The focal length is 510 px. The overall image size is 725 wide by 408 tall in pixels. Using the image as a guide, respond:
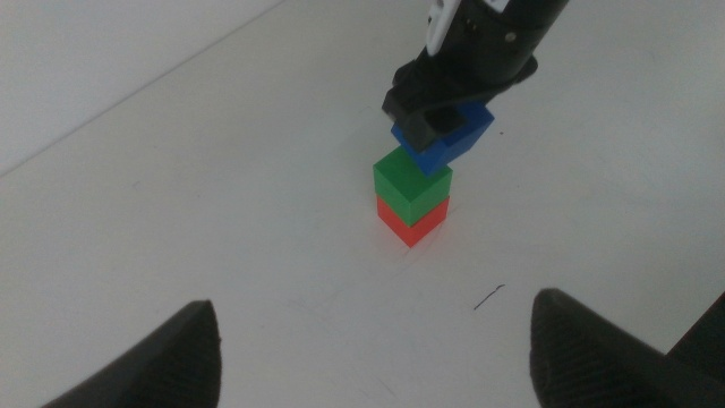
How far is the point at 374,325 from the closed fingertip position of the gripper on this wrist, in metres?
0.37

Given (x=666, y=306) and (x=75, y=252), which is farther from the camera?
(x=75, y=252)

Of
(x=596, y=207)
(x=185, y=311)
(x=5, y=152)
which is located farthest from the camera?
(x=5, y=152)

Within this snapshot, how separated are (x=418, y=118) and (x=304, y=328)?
0.25 metres

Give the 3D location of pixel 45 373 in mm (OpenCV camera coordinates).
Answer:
(-308, 159, 490)

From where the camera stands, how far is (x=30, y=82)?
1.787ft

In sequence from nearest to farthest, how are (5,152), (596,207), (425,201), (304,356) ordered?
(425,201), (304,356), (596,207), (5,152)

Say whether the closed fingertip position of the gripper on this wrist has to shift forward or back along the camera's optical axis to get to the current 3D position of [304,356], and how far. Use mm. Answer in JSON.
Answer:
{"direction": "forward", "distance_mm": 357}

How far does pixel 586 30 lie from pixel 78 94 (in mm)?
602

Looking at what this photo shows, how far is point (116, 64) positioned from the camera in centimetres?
59.1

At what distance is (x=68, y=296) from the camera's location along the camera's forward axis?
52.7 cm

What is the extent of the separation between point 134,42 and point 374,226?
0.35m

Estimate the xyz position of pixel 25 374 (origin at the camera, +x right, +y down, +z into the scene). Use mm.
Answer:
(-329, 161, 492)

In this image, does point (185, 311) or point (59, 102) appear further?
point (59, 102)

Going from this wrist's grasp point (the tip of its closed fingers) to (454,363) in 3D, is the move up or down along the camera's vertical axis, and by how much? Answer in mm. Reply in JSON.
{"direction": "down", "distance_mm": 112}

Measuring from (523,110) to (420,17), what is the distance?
0.639ft

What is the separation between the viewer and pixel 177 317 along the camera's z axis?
0.11 m

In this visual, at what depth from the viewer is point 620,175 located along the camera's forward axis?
529 mm

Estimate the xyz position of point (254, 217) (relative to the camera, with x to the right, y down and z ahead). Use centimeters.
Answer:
(-12.2, 1.1, 55.1)

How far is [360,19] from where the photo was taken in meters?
0.68

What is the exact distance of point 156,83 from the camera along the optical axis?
0.66 meters

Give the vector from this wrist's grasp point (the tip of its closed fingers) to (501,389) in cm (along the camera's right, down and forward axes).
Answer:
(11.2, 13.0, 32.7)

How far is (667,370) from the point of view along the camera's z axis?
0.264ft

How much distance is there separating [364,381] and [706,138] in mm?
430

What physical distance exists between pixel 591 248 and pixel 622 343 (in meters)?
0.44

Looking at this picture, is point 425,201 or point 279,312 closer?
point 425,201

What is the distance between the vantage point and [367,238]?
1.728ft
